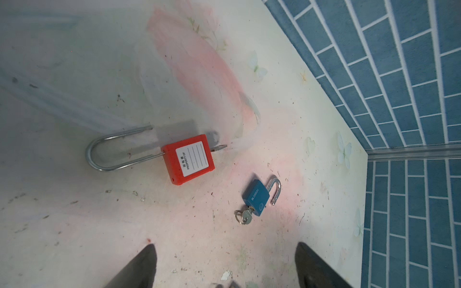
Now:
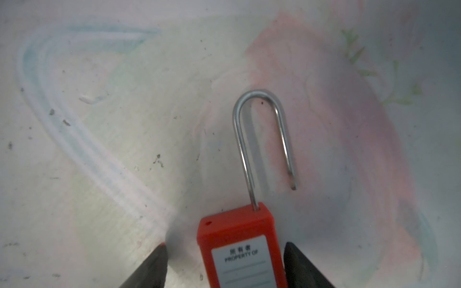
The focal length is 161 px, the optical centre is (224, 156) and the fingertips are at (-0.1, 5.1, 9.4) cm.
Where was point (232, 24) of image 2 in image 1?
[131, 14]
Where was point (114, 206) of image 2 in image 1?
[101, 135]
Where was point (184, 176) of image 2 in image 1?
[140, 104]
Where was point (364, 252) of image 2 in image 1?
[236, 119]
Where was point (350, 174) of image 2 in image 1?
[217, 84]
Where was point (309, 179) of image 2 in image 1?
[202, 91]
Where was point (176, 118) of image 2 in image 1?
[120, 70]
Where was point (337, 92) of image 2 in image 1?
[197, 47]
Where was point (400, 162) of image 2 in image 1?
[232, 75]
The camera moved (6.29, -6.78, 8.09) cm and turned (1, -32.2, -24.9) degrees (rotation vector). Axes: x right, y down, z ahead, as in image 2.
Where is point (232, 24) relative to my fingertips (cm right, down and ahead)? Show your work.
In image 1: (131, 14)
Lens distortion: small, but non-square pixels can throw off triangulation
Depth by eye ≈ 9.1 cm
Right of the camera ≈ 0.5 cm
Down from the camera ≈ -7.0 cm
From the fingertips = (right, down, depth) - fingertips = (0.5, -7.0, 9.1) - (-0.1, 5.1, 9.4) = (0.6, -12.1, -0.3) cm
If I closed now, would that point be between the fingertips? no
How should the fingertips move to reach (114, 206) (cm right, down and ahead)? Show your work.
In image 1: (101, 135)
Lens distortion: small
Without the rotation = (101, 135) rotated by (-1, 32.2, 24.9) degrees = (222, 119)
Parallax in x = 222 - 114 = 108 px
Pixels from centre = 222 - 224 = -2 px
Depth = (focal length × move right - pixels from centre × move ahead) / parallax = (161 × 6.29 - (-2) × 8.09) / 108 = (1012.69 - (-16.18)) / 108 = 1028.87 / 108 = 9.5 cm
Right of the camera ≈ -6.5 cm
Down from the camera ≈ 2.7 cm
From the fingertips = (right, down, depth) - fingertips = (-6.5, 2.7, 9.5) - (-0.1, 5.1, 9.4) = (-6.4, -2.4, 0.1) cm
If I closed now, would that point be between the fingertips? no
